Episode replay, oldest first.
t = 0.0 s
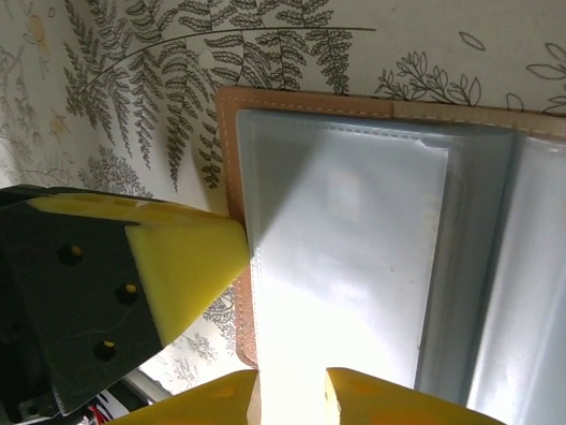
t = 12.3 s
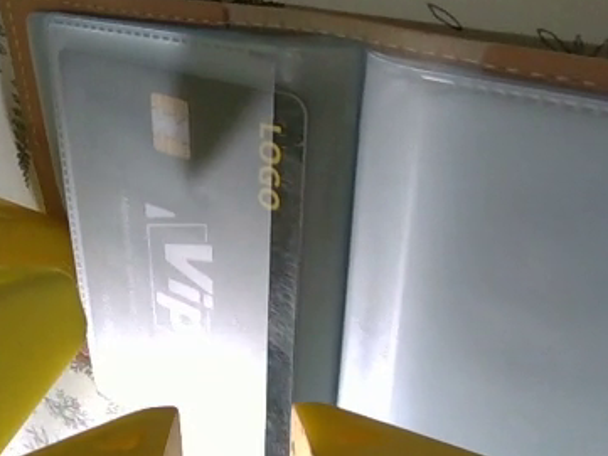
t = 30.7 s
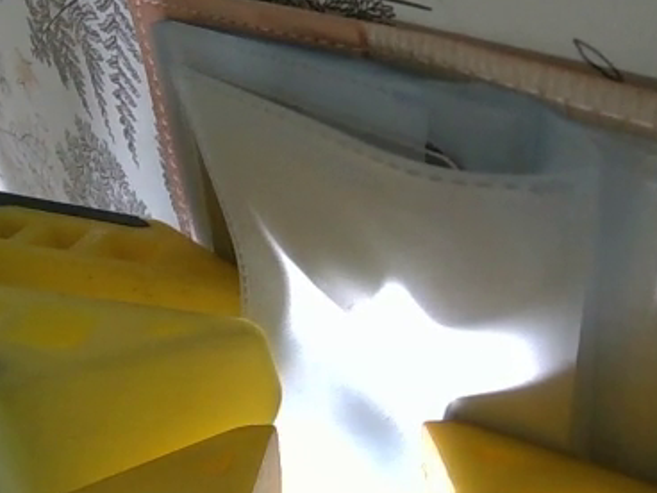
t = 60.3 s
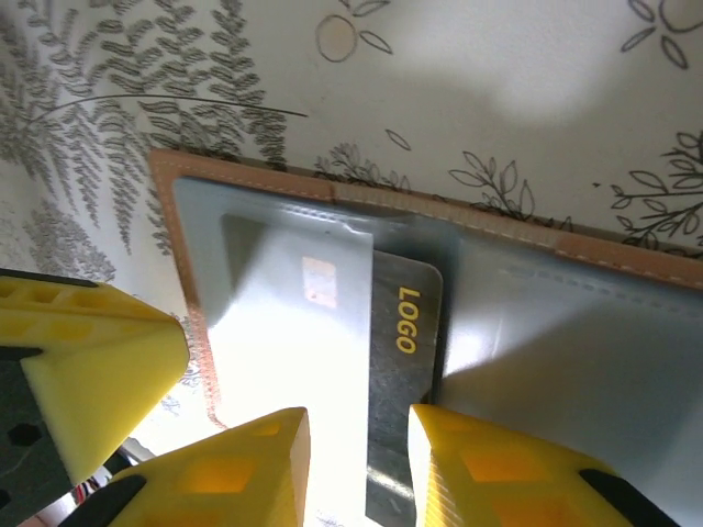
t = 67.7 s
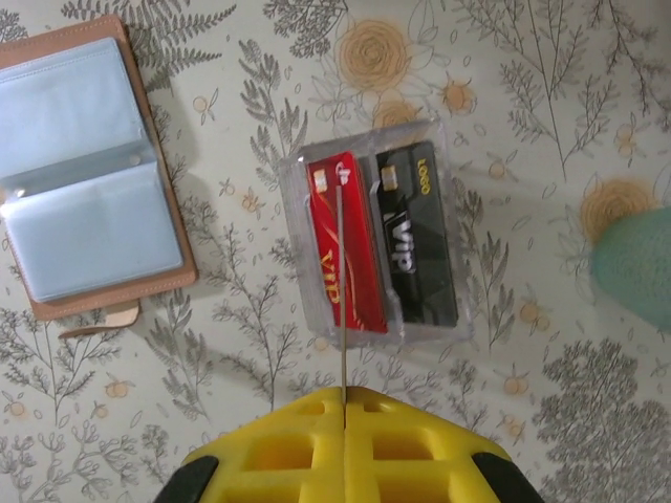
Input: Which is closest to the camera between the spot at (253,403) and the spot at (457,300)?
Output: the spot at (457,300)
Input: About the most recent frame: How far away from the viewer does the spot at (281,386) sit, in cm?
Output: approximately 25.9 cm
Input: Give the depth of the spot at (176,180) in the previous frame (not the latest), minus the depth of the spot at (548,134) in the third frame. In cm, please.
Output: 4.9 cm
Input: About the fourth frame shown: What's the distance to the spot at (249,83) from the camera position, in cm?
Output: approximately 9.3 cm
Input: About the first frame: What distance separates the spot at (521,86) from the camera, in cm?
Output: approximately 7.7 cm
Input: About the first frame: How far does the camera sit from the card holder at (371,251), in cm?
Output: approximately 10.0 cm
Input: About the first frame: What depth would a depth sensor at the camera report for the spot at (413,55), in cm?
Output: approximately 8.9 cm
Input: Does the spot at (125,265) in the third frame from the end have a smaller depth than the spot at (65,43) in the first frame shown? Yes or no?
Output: yes
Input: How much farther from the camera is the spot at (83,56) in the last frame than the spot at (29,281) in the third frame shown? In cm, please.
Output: 11.3 cm
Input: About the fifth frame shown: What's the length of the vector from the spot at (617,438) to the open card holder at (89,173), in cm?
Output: approximately 36.4 cm
